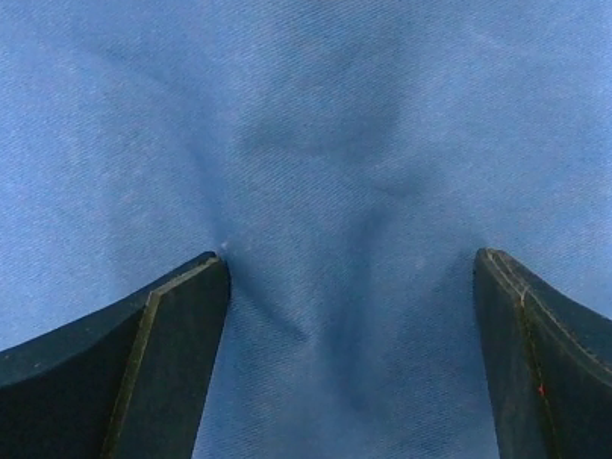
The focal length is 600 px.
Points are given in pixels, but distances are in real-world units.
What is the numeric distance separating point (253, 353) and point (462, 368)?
0.053m

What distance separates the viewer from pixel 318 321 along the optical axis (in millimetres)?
151

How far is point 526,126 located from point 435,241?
0.037 metres

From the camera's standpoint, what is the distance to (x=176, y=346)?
0.116m

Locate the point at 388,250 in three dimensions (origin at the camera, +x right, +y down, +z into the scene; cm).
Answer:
(2.1, 0.5, 14.8)

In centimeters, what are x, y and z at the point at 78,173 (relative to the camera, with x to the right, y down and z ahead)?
(-5.4, -1.4, 15.0)

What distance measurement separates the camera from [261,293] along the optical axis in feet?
0.492

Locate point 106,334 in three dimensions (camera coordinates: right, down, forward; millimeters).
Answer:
(-30, 16, 95)

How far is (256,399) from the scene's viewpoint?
0.154 meters

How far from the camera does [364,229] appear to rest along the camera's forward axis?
148 millimetres

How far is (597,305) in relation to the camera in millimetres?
148

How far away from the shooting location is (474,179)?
14.5 cm

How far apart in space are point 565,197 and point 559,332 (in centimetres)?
6.7

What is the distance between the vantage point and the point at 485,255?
13.7 centimetres

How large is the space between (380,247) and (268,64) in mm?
52

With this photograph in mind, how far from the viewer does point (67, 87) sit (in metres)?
0.147

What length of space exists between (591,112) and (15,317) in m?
0.152

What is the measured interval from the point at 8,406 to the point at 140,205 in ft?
0.288
